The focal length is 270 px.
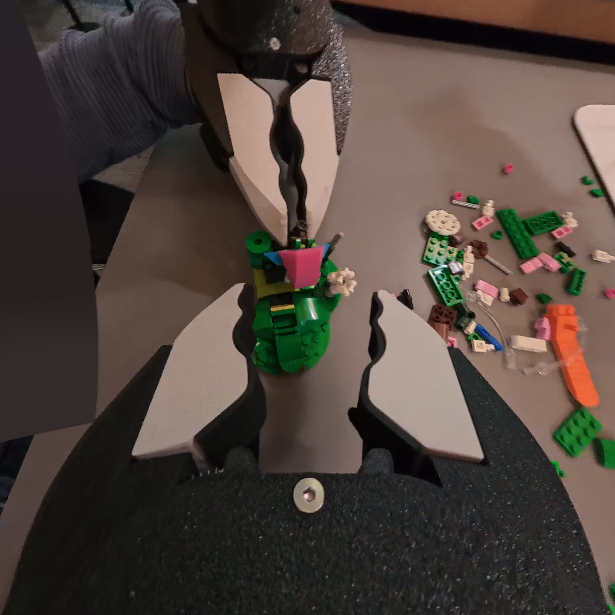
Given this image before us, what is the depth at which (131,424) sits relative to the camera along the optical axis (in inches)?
2.57

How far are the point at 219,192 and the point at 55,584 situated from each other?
238 millimetres

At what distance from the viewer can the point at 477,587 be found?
0.038 m

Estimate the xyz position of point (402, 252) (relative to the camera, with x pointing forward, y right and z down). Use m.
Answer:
(0.219, 0.078, -0.044)

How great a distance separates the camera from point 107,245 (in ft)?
0.789

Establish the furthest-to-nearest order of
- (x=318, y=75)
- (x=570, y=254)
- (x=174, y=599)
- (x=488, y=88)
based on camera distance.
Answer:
(x=488, y=88) > (x=570, y=254) > (x=318, y=75) > (x=174, y=599)

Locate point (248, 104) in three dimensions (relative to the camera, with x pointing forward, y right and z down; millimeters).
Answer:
(146, -32, -109)

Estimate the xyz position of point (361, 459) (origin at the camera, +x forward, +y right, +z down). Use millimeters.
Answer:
(167, 34, 97)

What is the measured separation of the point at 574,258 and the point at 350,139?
223mm

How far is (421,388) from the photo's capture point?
7.4 centimetres

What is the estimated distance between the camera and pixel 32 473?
0.517 ft

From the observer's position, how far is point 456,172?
9.82 inches

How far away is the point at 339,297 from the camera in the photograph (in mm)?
194

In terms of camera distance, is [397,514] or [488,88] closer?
[397,514]

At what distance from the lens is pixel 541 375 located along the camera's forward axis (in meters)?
0.189

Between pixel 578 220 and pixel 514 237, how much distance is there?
0.072 m

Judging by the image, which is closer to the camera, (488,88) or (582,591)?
(582,591)

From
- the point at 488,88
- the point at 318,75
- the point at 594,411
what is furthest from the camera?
the point at 488,88

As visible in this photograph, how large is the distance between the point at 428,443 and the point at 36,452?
0.222 metres

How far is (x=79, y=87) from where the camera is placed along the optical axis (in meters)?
0.190

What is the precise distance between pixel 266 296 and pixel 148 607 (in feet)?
0.507

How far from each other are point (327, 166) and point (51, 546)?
180 mm

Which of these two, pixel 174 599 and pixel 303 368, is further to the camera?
pixel 303 368
